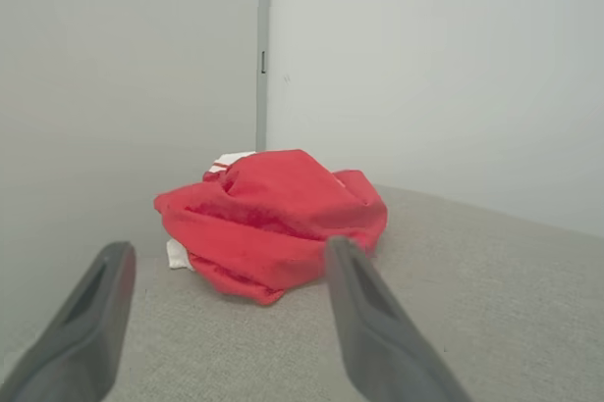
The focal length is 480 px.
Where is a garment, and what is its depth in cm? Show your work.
Position in the image: (252, 221)
Edges: (244, 157), (308, 281)
Apparent span = √((308 - 244)² + (281 - 157)²) = 140 px
True span ≈ 11.6 cm
Depth = focal length × true span / apparent span = 480 × 11.6 / 140 = 39.8 cm
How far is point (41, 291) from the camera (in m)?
0.586
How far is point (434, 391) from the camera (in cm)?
6.7
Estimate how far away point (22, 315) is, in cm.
57.2
